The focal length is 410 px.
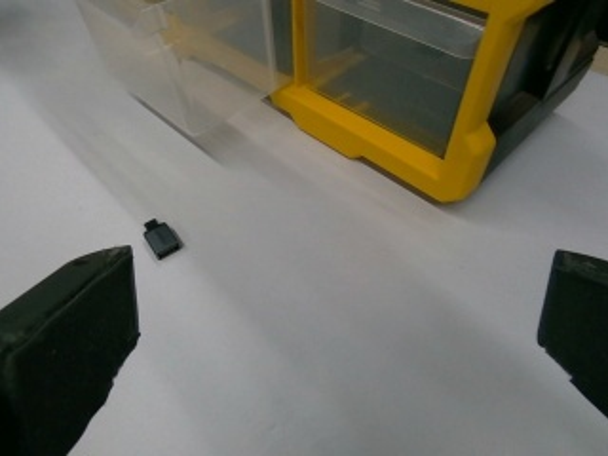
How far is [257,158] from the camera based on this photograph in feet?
0.906

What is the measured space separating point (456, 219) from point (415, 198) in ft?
0.089

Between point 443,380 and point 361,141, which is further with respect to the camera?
point 361,141

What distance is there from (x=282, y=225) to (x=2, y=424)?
189 millimetres

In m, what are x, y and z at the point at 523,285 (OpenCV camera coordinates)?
(0.111, 0.029, 0.211)

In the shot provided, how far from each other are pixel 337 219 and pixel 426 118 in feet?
0.243

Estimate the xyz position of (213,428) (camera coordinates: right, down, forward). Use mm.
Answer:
(-38, 84, 172)

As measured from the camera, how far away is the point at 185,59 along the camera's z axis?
0.712 ft

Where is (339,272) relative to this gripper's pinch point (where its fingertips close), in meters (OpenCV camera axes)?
(0.012, 0.017, 0.106)

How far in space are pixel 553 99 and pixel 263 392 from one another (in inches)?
9.33

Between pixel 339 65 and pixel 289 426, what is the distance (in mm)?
201

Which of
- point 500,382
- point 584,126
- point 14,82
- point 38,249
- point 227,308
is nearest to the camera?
point 500,382

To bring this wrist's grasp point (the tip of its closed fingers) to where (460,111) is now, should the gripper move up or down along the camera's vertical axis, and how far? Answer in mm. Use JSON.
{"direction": "up", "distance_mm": 62}

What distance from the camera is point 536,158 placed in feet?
0.887

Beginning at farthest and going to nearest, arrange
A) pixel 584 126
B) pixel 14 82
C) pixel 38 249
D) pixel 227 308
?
pixel 14 82
pixel 584 126
pixel 38 249
pixel 227 308

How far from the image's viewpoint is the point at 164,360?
19.1 cm

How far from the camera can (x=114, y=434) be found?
17.1 centimetres

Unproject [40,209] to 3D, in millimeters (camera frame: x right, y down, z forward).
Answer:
(-164, -11, 252)

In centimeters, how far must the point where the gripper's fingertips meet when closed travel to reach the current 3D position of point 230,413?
10.3

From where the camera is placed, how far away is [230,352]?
0.631 ft

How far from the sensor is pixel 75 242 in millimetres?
235

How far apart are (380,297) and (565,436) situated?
93mm

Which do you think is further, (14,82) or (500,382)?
(14,82)

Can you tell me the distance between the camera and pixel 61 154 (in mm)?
284

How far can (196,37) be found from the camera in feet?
0.703

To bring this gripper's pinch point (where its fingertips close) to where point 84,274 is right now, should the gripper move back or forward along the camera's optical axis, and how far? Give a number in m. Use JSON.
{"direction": "back", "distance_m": 0.039}

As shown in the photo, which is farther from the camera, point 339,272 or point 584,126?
point 584,126
